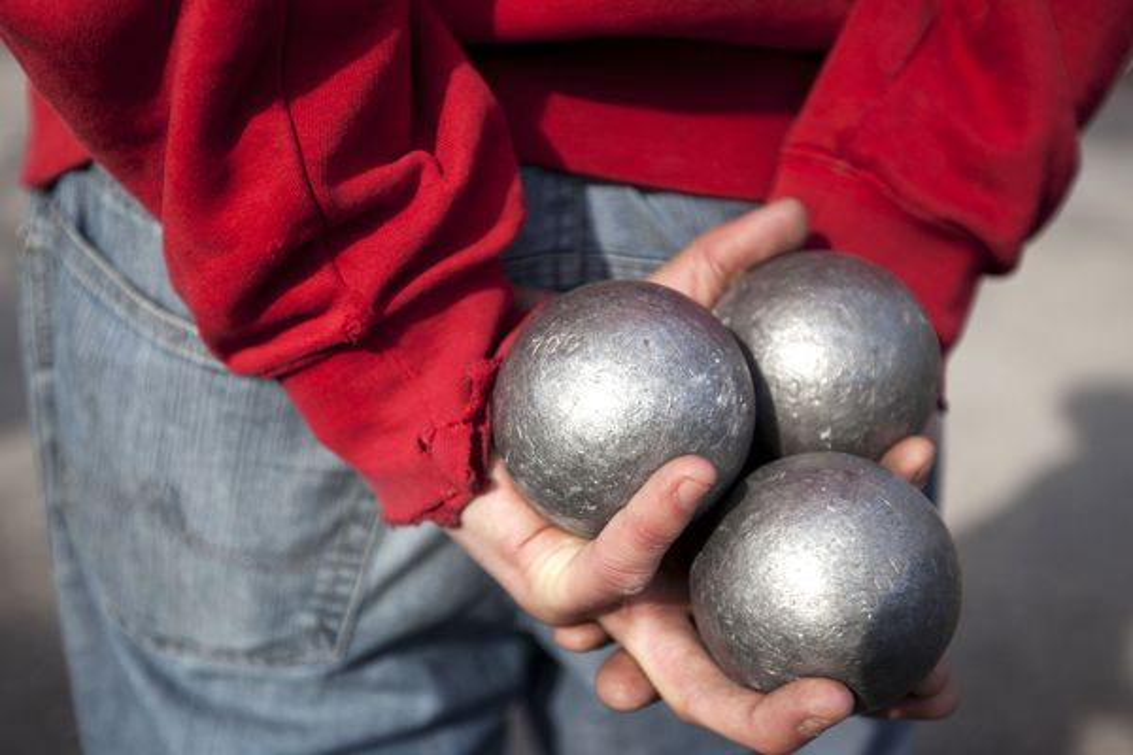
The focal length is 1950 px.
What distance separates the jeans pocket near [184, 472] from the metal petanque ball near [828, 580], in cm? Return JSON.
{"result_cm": 20.1}
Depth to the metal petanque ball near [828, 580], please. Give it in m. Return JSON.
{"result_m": 0.539}
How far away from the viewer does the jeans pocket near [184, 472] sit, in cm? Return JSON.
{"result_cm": 59.9}
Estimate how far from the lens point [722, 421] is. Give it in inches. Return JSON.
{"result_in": 21.6}
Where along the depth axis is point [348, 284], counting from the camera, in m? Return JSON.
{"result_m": 0.539}
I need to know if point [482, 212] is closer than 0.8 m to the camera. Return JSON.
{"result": true}
